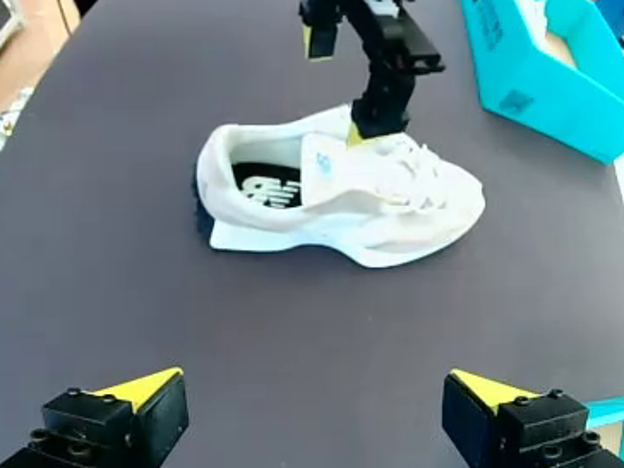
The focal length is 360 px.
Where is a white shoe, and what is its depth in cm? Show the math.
Location: (383, 201)
Edges: (333, 247), (349, 110)
Apparent span = sqrt((349 - 333)**2 + (247 - 110)**2) = 138 px
Physical span ~ 12.2 cm
Distance = focal length * physical span / apparent span = 360 * 12.2 / 138 = 31.8 cm
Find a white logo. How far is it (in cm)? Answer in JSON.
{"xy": [264, 191], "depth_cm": 32.5}
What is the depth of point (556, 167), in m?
0.462
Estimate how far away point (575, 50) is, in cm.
56.9
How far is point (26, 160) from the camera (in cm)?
33.2
